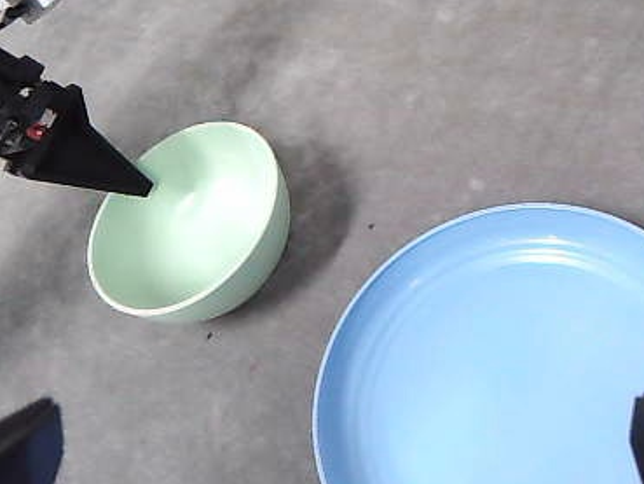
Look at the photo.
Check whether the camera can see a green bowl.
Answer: Yep.
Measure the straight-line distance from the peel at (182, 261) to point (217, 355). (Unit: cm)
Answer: Peel not visible.
